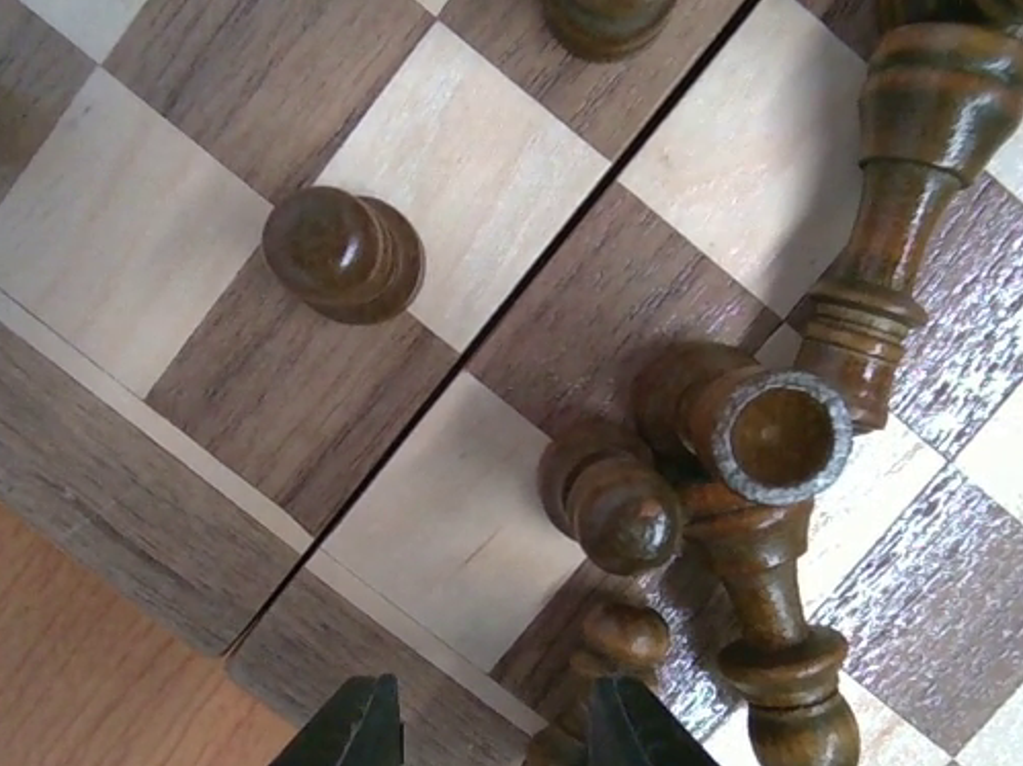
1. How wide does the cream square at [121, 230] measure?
Best guess: 2.9 centimetres.
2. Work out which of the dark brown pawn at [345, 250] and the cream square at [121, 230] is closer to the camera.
The dark brown pawn sits closer.
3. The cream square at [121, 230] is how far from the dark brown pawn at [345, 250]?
Roughly 4.3 centimetres in a straight line.
